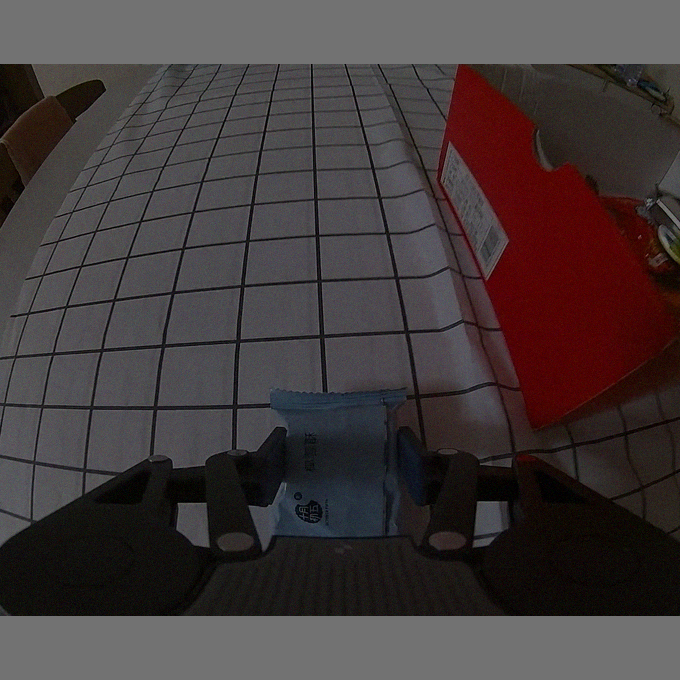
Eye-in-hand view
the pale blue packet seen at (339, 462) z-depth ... 13.5 cm.
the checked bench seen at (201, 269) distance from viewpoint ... 22.4 cm.
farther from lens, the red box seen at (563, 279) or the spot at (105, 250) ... The spot at (105, 250).
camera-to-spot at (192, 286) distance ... 21.7 cm.
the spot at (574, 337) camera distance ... 13.3 cm.
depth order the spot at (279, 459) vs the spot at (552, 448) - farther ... The spot at (552, 448).
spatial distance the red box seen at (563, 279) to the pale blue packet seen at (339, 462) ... 12.4 cm.
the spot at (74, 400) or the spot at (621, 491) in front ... The spot at (621, 491).
